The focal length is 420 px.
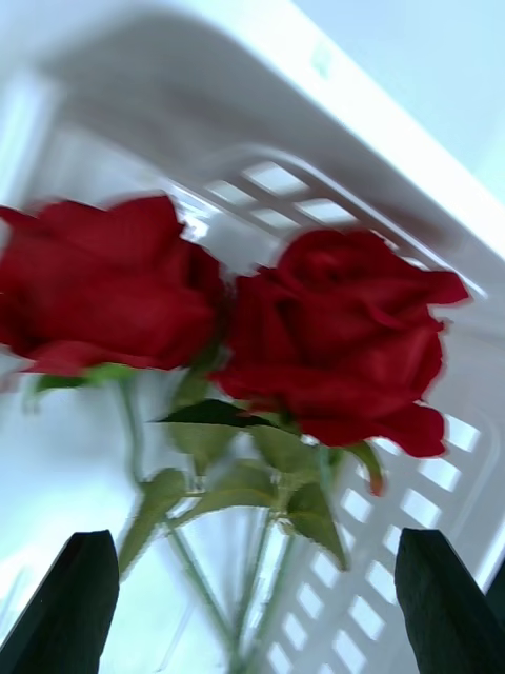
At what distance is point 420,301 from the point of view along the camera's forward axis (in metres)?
0.125

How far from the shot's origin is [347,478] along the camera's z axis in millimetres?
282

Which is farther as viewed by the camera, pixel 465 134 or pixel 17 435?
pixel 465 134

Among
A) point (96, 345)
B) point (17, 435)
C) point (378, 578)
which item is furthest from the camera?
point (378, 578)

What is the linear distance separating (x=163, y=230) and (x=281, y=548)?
0.779 ft

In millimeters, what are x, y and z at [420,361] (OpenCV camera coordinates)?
(55, 7, 132)

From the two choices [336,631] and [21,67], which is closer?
[21,67]

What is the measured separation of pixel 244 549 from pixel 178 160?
9.24 inches

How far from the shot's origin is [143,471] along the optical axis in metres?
0.225

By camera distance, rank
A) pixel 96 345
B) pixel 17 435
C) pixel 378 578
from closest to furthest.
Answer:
pixel 96 345
pixel 17 435
pixel 378 578

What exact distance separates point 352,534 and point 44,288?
243 mm

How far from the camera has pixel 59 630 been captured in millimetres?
79

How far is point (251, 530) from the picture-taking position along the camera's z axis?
266 millimetres

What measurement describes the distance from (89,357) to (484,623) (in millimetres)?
114

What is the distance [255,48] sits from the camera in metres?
0.087

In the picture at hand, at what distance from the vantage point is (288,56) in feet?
0.294

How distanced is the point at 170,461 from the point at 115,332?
128 mm

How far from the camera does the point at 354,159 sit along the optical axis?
11.2cm

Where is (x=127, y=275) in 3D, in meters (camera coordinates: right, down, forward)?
(-0.035, -0.018, 0.120)

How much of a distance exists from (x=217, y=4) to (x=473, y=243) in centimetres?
10.4

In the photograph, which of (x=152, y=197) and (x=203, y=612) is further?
(x=203, y=612)

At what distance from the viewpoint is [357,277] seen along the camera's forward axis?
0.137 meters

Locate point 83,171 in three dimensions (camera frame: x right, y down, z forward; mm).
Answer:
(-71, -73, 178)
